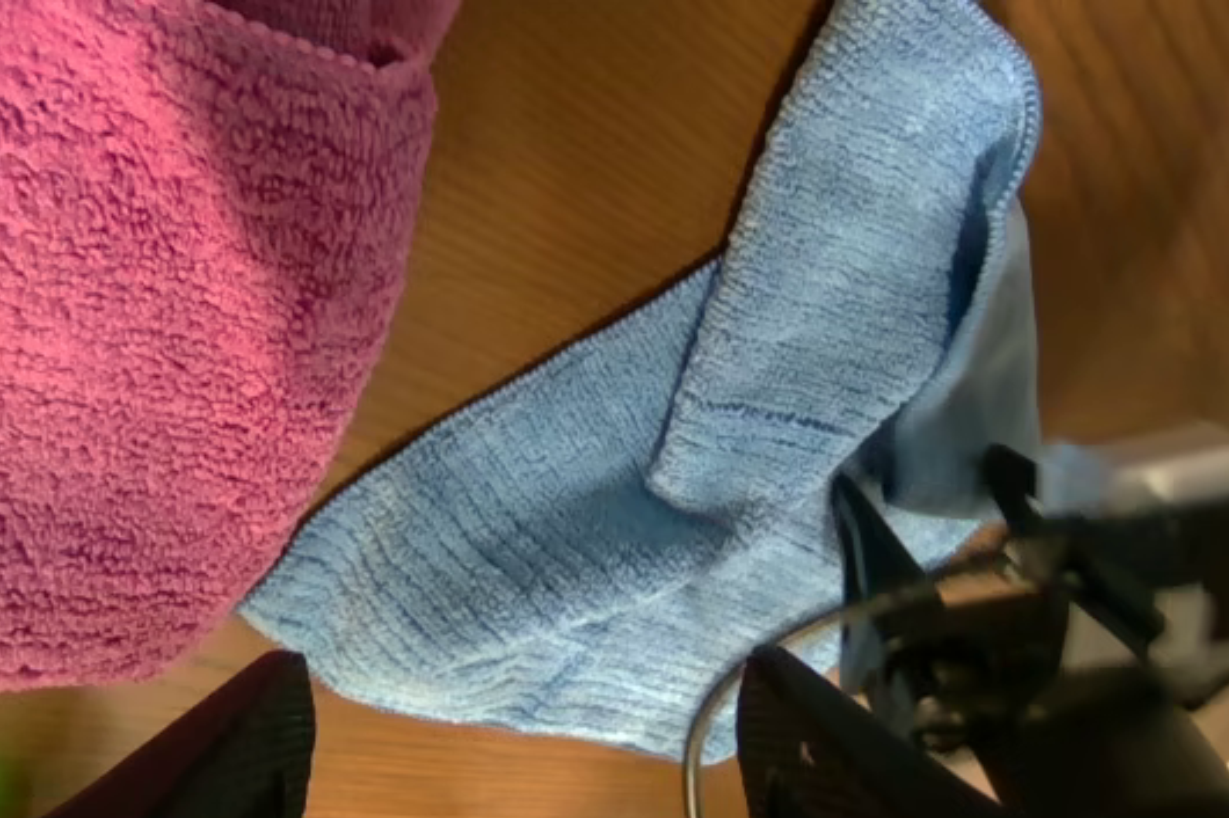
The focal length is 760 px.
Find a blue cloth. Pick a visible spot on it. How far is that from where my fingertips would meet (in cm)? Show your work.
Where the fingertips would meet: pixel (502, 685), depth ≈ 9.5 cm
Blue cloth: pixel (529, 587), depth ≈ 26.8 cm
Ahead = object depth − fingertip depth = 26.8 − 9.5 = 17.3 cm
Right of the fingertips ≈ 0.8 cm
Down from the fingertips ≈ 2.6 cm
Distance = √(ahead² + right² + down²) = √(17.3² + 0.8² + 2.6²) = 17.5 cm
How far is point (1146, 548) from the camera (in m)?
0.17
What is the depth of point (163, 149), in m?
0.10
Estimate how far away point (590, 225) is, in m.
0.21
